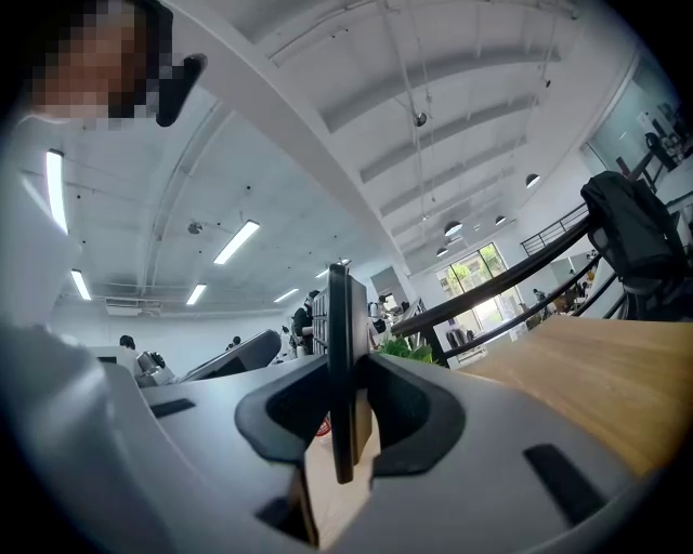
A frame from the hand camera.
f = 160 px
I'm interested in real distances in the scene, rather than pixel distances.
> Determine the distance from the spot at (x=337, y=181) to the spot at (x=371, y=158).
239 cm
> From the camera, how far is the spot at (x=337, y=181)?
122 cm
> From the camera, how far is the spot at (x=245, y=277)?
492 cm
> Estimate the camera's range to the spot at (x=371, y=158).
291 cm
